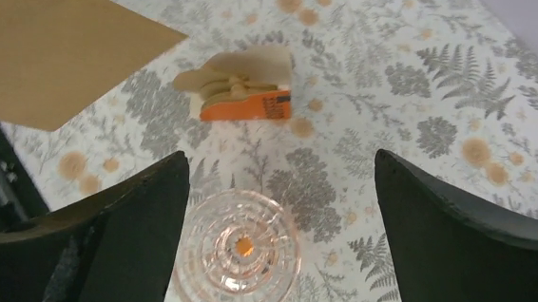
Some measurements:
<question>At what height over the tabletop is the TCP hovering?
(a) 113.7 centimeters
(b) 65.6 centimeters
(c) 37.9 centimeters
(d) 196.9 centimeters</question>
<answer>(c)</answer>
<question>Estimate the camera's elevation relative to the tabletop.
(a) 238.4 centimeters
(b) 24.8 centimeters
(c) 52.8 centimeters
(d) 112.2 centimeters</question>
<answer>(c)</answer>
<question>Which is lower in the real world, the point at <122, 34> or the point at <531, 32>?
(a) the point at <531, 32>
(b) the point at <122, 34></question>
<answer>(a)</answer>
